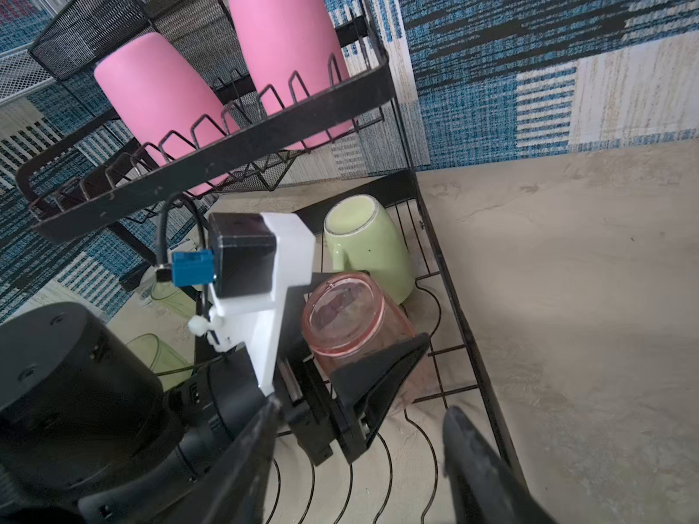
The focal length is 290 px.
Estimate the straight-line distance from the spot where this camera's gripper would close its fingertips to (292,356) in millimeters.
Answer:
99

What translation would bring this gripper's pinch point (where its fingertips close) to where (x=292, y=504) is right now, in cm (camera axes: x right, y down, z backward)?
(-5.4, 15.3, -17.2)

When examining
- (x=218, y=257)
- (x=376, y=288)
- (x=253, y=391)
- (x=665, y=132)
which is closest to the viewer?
(x=218, y=257)

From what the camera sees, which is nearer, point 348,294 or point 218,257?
point 218,257

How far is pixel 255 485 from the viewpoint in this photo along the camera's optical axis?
71mm

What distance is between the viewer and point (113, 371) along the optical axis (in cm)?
13.8

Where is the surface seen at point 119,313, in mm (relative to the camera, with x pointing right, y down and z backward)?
(-469, 99, -621)

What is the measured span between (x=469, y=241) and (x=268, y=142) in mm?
293

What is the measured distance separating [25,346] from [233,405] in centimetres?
9.3

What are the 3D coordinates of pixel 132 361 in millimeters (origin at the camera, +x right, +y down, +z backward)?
(-107, 46, -150)

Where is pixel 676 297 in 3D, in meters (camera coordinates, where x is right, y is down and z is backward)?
(0.294, 0.029, -0.253)

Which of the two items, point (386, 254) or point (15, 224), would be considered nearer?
point (386, 254)

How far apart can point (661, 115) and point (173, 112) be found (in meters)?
0.566

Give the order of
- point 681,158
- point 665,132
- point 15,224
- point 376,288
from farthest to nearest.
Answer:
point 15,224, point 665,132, point 681,158, point 376,288

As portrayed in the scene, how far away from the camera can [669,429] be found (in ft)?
0.673

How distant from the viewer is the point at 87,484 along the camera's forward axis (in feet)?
0.458

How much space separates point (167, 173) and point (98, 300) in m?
0.669

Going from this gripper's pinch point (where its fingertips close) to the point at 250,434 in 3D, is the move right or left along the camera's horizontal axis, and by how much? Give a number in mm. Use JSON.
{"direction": "left", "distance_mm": 31}

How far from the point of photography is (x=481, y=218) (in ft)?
1.305

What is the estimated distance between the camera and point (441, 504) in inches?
8.74

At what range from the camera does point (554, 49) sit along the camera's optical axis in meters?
0.367

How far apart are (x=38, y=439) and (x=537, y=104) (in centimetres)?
56.5

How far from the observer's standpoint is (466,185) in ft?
1.458

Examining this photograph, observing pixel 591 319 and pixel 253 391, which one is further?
pixel 591 319

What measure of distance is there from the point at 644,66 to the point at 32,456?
0.610 meters

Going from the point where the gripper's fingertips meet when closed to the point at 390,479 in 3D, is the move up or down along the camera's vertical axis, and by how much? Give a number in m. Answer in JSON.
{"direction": "down", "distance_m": 0.118}

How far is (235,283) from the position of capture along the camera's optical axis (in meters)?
0.138
